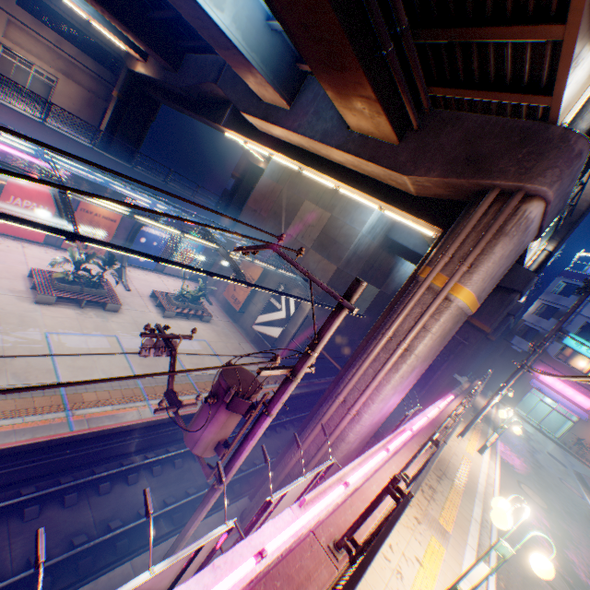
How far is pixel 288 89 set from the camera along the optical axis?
38.3 ft

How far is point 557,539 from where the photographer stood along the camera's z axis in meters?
10.4

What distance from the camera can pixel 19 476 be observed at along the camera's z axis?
9.41m

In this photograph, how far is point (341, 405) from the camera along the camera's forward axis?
9.52 m

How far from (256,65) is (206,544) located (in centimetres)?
1332

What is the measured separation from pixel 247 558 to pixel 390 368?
623 centimetres

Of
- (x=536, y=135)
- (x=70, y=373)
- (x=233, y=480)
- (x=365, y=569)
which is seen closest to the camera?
(x=365, y=569)

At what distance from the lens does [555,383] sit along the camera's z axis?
1198 inches

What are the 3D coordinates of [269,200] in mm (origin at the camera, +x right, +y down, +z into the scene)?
(-2273, -8473, 26453)

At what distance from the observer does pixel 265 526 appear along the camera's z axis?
14.1 ft

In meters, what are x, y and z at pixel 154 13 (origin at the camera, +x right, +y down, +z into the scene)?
(-7.50, -15.03, 15.74)

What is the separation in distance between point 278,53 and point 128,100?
2184cm

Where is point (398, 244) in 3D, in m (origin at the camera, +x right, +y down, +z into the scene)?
(8.40, -4.07, 23.89)

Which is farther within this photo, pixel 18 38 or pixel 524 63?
pixel 18 38

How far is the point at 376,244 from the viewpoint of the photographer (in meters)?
23.3

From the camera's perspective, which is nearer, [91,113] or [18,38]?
[18,38]

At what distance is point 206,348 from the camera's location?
19.8 m

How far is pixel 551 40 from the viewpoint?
536 cm

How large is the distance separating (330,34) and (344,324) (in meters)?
23.7

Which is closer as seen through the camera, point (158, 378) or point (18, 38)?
point (158, 378)

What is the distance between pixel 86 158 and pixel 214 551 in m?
21.9

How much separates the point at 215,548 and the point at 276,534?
1330mm

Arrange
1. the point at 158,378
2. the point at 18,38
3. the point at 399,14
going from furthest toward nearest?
the point at 18,38
the point at 158,378
the point at 399,14
